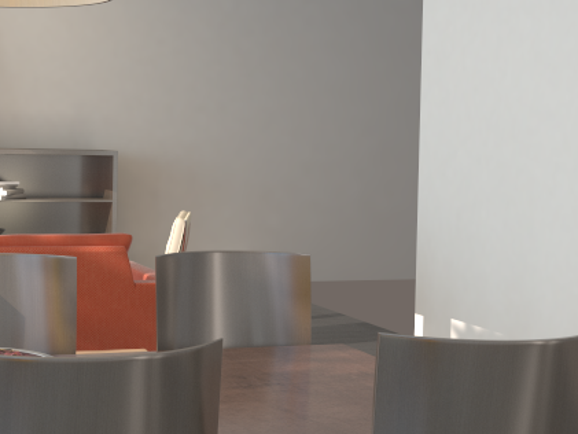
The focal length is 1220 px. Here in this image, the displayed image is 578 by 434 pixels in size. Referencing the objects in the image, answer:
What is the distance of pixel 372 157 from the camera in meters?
11.2

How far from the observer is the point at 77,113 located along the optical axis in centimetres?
1017

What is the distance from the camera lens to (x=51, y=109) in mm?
10085

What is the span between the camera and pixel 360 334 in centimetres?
820

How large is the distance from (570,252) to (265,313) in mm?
2866

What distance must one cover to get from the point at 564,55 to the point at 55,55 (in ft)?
17.0

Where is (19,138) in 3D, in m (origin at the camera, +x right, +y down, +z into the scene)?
(-2.24, -0.66, 10.00)

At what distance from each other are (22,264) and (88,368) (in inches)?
62.1

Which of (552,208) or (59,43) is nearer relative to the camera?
(552,208)

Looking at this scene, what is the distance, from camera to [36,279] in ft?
11.0

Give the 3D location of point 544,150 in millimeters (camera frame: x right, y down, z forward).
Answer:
(1295, -342, 6281)

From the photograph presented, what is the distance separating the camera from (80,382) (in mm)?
1851

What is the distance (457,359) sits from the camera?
7.02 feet

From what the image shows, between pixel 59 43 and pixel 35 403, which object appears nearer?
pixel 35 403

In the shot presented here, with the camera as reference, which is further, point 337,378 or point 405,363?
point 337,378

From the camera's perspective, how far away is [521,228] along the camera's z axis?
6.49m

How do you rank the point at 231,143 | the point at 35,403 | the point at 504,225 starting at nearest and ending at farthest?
the point at 35,403, the point at 504,225, the point at 231,143

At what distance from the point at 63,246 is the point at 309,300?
204 cm

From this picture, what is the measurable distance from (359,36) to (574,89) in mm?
5236

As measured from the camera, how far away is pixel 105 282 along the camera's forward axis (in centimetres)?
541

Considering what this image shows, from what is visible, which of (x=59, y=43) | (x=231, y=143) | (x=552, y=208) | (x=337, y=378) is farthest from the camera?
(x=231, y=143)

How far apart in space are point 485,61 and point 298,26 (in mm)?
4296

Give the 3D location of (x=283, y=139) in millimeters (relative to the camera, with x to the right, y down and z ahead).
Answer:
(-52, -696, 10900)
